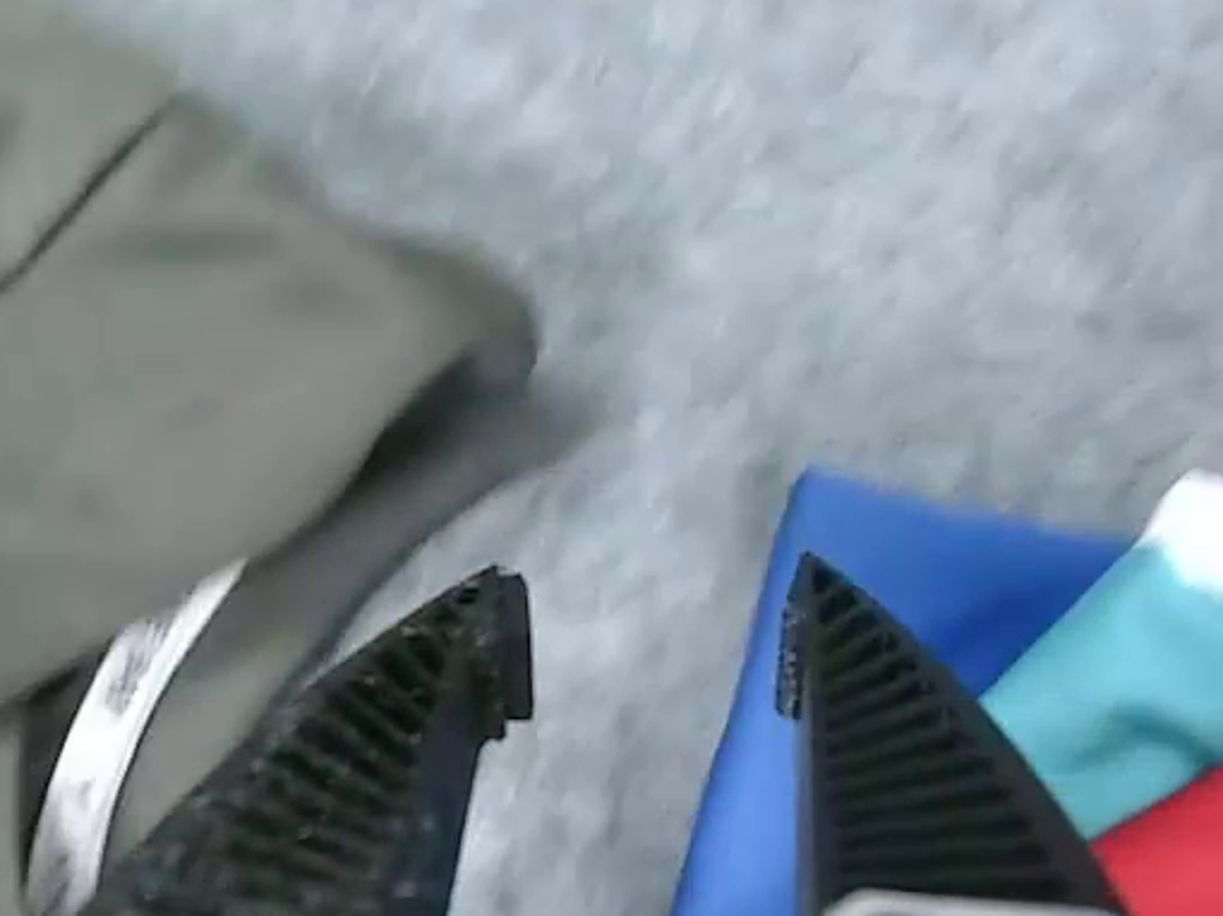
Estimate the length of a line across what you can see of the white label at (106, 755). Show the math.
Actual size: about 5.1 cm
Endpoints: (37, 904), (176, 607)
Apparent size = sqrt((176 - 37)^2 + (904 - 607)^2) = 328 px
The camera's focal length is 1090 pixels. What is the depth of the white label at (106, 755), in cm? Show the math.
Depth = focal length * actual size / apparent size = 1090 * 5.1 / 328 = 16.9 cm
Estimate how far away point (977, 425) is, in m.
0.178
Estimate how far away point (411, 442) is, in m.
0.172
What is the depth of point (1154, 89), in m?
0.173
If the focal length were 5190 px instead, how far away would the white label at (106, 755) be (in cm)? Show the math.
Depth = focal length * actual size / apparent size = 5190 * 5.1 / 328 = 80.7 cm
